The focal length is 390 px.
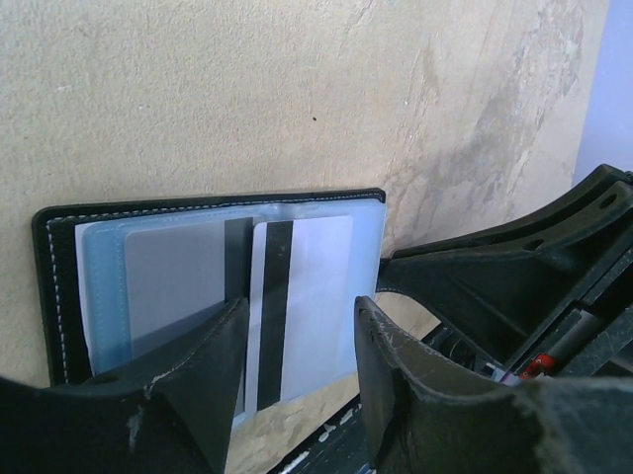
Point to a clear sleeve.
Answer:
[103, 286]

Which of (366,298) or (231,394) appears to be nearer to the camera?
(231,394)

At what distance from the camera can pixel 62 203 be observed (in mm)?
107

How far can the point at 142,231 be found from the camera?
119 millimetres

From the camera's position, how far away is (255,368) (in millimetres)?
162

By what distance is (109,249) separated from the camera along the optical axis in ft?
0.370

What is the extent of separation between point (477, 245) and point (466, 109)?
10.8 centimetres

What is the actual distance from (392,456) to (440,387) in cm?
2.3

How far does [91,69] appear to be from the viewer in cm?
10.4

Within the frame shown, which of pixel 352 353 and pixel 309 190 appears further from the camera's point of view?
pixel 352 353

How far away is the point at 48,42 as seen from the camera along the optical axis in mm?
97

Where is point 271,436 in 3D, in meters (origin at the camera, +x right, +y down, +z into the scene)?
(-0.026, 0.102, 0.199)

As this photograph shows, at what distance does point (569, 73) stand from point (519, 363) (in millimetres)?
356

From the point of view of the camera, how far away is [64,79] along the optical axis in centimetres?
10.1

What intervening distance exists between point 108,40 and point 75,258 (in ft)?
0.201

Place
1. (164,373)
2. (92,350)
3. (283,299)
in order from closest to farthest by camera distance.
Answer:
1. (164,373)
2. (92,350)
3. (283,299)

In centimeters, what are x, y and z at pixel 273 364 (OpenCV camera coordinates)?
(-2.1, 5.5, 16.9)

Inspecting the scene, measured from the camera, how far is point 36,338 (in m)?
0.111
